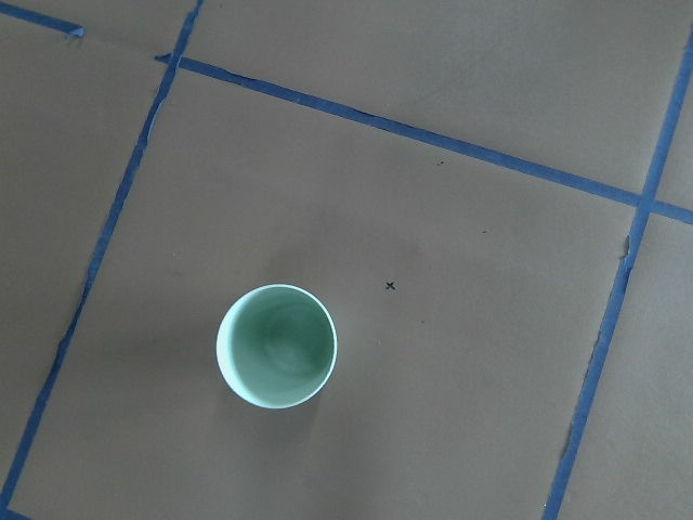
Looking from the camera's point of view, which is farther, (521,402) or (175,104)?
(175,104)

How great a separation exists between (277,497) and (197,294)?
0.170 meters

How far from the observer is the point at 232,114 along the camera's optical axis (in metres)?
0.417

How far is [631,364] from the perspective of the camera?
373 mm

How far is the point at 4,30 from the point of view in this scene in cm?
44.1

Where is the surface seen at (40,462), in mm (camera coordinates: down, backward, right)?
(164, -401, -247)

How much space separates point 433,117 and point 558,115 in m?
0.097

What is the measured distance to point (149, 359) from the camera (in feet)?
1.318

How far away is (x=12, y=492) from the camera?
0.400 metres

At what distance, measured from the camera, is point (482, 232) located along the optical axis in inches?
15.40

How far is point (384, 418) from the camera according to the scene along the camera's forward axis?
383mm

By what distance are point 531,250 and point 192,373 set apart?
0.283m

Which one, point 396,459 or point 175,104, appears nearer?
point 396,459

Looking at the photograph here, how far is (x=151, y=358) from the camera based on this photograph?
402mm

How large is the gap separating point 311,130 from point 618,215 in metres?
0.250

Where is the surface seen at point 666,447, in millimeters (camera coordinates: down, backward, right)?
(139, -366, 234)

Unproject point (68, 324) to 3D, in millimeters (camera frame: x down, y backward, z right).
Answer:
(54, -410, -229)

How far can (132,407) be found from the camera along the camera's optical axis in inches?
15.71

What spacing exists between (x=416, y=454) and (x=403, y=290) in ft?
0.406

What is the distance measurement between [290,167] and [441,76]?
5.61 inches
